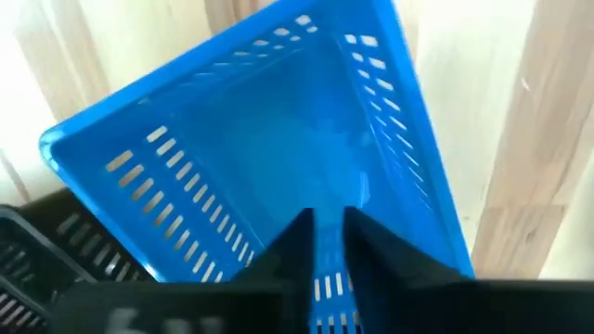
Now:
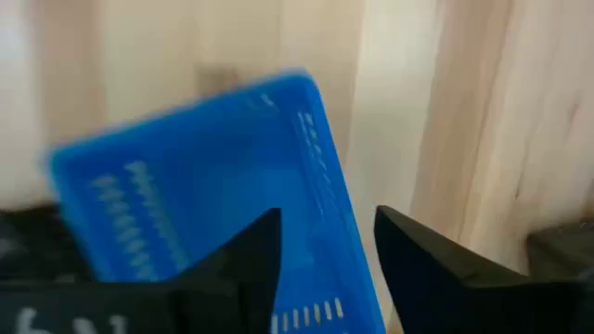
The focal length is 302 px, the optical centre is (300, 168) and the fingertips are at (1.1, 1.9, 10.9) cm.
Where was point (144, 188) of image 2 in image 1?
[170, 157]
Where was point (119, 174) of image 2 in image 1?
[134, 149]
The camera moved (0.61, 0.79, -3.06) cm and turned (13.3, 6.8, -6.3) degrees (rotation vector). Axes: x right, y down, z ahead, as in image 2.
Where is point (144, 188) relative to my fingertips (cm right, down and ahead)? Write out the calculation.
In image 1: (170, 157)
Lens distortion: small
With the camera's turn undone = (170, 157) rotated by (-13.3, -6.8, 6.3) degrees = (121, 212)
Parallax in y = 212 - 188 = 24 px
Pixels from centre = 212 - 168 = 44 px
Depth = (focal length * move down - pixels from centre * move ahead) / parallax = (302 * 0.79 - 44 * (-3.06)) / 24 = (238.58 - (-134.64)) / 24 = 373.22 / 24 = 15.6 cm
Right of the camera ≈ -8.2 cm
Down from the camera ≈ 1.1 cm
Offset = (right, down, depth) - fingertips = (-8.2, 1.1, 15.6) - (1.1, 1.9, 10.9) = (-9.3, -0.8, 4.7) cm
Between the fingers? no
